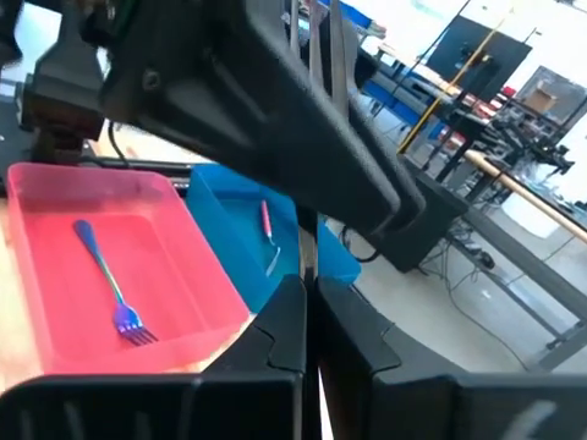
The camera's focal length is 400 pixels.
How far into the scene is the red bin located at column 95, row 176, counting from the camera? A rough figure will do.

Depth: 48 cm.

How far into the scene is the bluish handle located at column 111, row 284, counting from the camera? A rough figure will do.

Depth: 43 cm.

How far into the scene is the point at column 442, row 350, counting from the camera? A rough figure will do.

Depth: 218 cm.

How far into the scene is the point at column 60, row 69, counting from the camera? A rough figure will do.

Depth: 40 cm.

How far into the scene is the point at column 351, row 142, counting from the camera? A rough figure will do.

Depth: 10 cm.

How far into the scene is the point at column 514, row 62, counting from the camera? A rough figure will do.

Depth: 263 cm.

